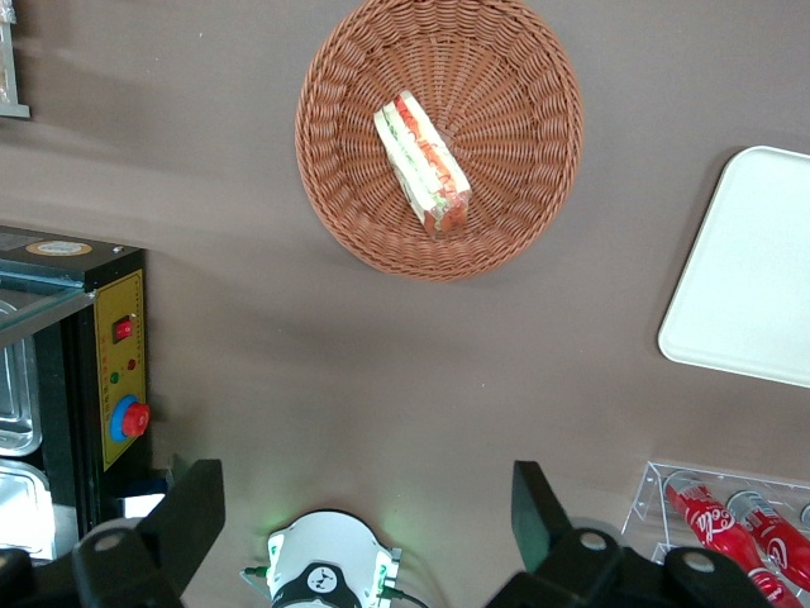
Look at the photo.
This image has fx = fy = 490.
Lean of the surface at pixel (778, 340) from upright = 90°
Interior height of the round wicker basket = 4.7 cm
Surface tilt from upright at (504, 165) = 90°
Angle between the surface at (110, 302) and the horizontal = 88°
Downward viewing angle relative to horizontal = 72°
